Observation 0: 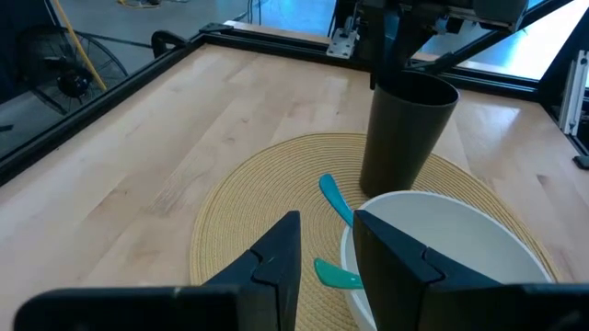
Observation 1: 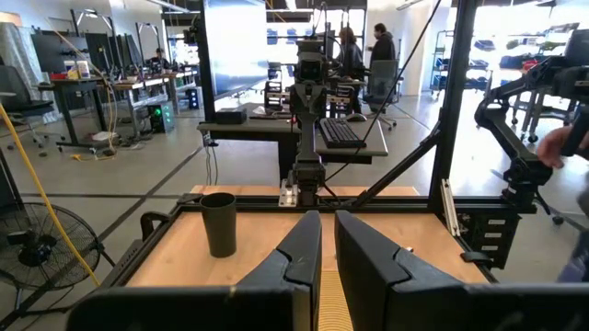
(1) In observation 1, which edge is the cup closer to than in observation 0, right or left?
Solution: left
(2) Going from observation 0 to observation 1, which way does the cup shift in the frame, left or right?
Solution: left
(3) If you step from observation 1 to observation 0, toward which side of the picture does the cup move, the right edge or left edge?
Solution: right edge
